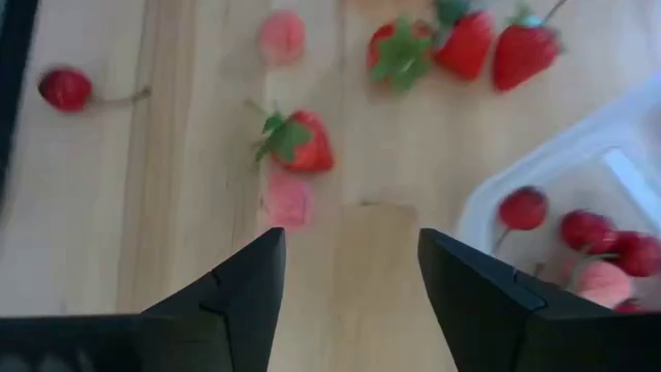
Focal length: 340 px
[request] Work out how far the strawberries seen at (300,145) is from the camera's viewpoint. No need to be exact.
[reply] Depth: 166 mm.
[request] For the next grasp on the strawberries seen at (300,145), shift left or shift right?
[reply] Left, judging by the image.
[request] In the wrist-mounted camera's picture, how far above or below the tool's aim does the strawberries seen at (300,145) appear? No need to be exact.
[reply] Move 17 mm up.
